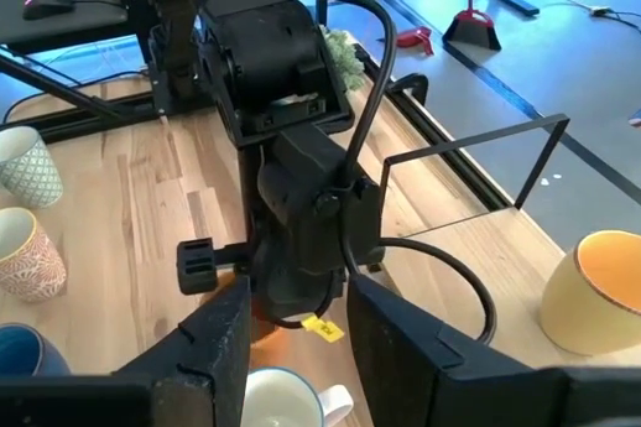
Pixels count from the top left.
Input: Trimming the picture from its left side, which would disappear sooner: the orange mug at x=597, y=292 or the blue-rimmed mug at x=288, y=415?
Output: the blue-rimmed mug
Input: From the viewpoint of someone standing in front of the camera but facing toward the lens, on which side, left or right, does the orange mug at x=597, y=292 sit relative to the white handle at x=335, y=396?
Output: left
Input: If the items were numbered upward starting from the bottom of the picture, which of the orange mug at x=597, y=292 or the white handle gets the larger number?
Output: the orange mug
